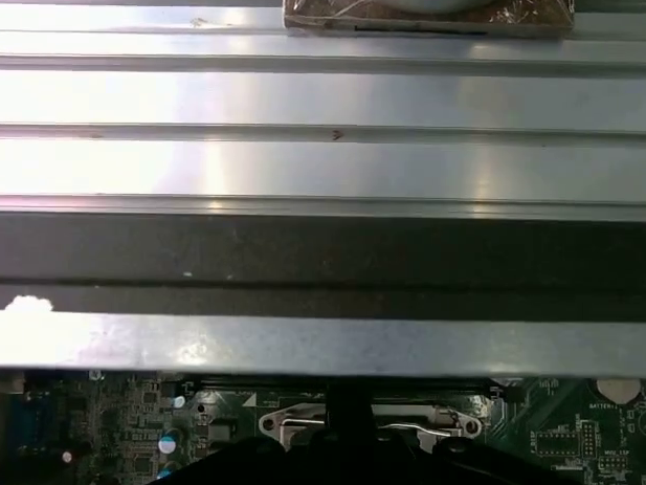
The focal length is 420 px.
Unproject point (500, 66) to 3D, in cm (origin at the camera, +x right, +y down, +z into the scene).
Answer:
(10.1, -9.9, 23.5)

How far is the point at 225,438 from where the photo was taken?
185 millimetres

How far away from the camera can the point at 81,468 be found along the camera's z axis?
0.188 metres

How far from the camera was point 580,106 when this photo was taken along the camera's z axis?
0.233 meters

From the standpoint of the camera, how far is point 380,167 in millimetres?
232

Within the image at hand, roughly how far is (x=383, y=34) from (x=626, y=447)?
0.243m

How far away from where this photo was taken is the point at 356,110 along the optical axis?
0.764 ft

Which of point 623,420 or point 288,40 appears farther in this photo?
point 288,40

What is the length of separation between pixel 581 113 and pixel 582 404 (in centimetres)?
15.6

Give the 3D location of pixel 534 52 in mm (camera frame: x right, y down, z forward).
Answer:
(120, -107, 235)

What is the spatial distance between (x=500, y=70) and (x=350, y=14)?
0.090 metres

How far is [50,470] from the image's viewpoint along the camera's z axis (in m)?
0.176

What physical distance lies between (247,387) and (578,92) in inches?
9.40

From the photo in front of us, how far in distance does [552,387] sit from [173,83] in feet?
0.823

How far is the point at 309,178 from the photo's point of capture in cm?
23.1

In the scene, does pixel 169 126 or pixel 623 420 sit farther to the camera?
pixel 169 126

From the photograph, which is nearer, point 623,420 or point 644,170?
point 623,420

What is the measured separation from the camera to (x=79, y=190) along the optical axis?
0.226 metres

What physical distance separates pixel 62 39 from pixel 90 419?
0.205 metres

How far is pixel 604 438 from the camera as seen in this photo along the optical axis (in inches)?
7.51

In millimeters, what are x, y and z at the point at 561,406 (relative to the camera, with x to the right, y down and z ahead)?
(112, 77, 192)
